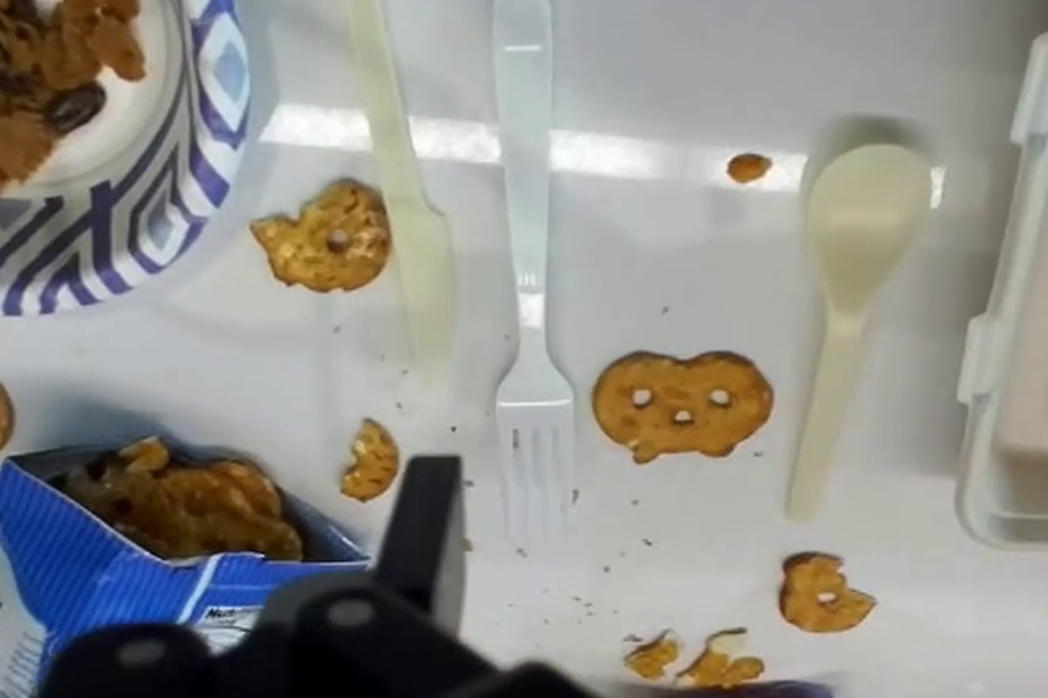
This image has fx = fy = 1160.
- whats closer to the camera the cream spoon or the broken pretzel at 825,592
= cream spoon
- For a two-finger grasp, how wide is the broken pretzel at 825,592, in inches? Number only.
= 1.3
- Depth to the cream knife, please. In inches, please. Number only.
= 13.8
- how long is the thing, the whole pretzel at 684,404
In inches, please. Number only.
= 2.4
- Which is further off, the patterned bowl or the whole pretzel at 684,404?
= whole pretzel
